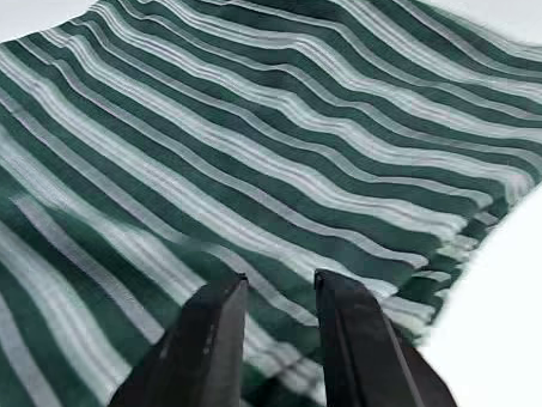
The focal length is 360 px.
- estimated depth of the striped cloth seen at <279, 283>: 0.14 meters
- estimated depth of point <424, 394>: 0.06 meters
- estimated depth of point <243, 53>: 0.25 meters
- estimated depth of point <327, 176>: 0.18 meters
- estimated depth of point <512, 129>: 0.19 meters
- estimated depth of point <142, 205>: 0.17 meters
